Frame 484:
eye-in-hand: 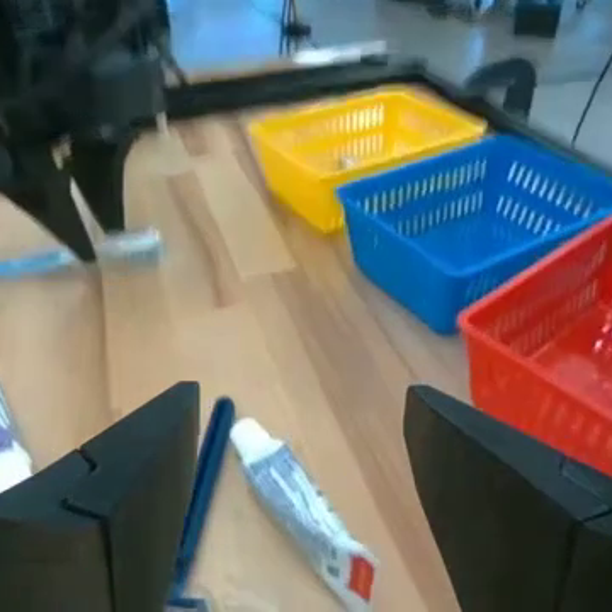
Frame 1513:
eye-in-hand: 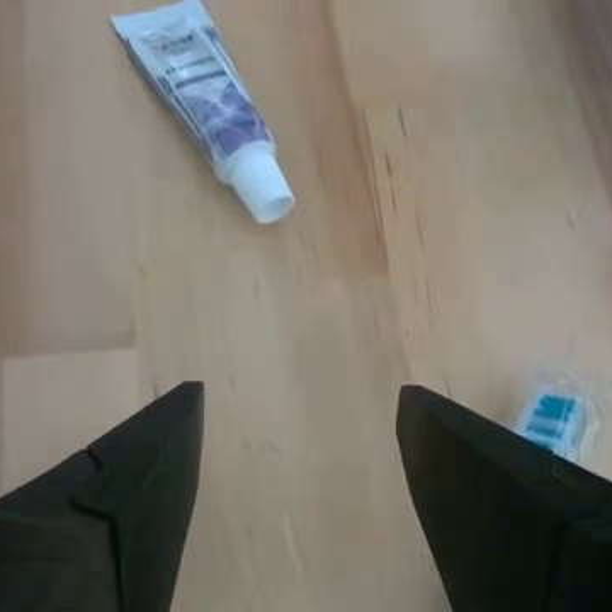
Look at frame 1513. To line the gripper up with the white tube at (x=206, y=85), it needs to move three centimetres to the left.
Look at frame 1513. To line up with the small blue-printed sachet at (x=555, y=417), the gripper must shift right.
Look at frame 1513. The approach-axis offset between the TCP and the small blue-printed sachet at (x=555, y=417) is six centimetres.
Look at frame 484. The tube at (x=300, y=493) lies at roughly twenty-three centimetres from the camera.
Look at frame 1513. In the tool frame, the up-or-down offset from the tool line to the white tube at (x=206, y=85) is six centimetres up.
